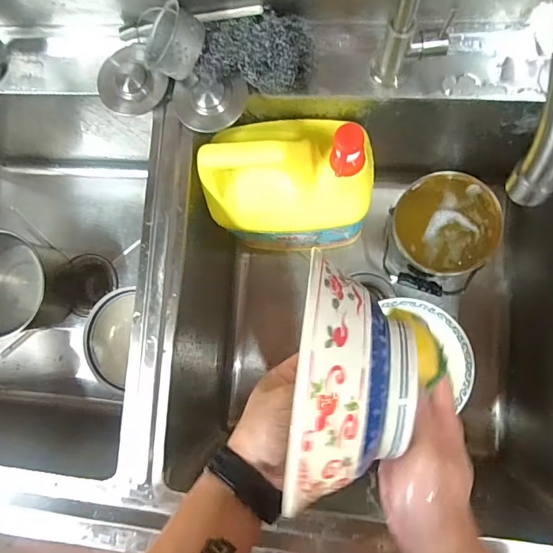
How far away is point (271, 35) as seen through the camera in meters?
0.48

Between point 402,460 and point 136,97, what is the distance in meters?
0.48

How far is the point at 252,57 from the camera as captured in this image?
1.580 ft

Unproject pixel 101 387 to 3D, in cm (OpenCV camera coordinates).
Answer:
(-30.1, 19.1, 76.3)

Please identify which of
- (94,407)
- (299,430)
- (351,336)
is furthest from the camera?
(94,407)

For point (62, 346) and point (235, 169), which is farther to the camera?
point (62, 346)

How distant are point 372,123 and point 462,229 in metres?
0.23

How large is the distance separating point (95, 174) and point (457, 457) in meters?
0.76

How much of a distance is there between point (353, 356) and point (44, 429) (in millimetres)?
752

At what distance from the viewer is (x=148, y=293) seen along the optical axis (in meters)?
0.50

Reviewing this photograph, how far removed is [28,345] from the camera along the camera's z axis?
0.82 m

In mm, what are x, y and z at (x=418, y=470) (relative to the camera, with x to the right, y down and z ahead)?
(97, 133, 304)

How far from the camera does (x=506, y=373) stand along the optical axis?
2.271 ft

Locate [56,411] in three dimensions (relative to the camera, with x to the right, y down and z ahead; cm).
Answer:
(-39.9, 24.4, 80.1)

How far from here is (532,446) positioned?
59.8cm

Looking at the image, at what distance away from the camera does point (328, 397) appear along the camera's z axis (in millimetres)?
249

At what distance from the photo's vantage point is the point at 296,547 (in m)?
0.59

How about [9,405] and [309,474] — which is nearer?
[309,474]

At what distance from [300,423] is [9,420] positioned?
0.79 m

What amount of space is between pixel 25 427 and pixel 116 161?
1.711 ft

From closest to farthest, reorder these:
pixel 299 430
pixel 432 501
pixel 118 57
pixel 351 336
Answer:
pixel 299 430 → pixel 351 336 → pixel 432 501 → pixel 118 57

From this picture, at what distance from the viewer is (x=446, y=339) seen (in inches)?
24.22

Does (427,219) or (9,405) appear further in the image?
(9,405)
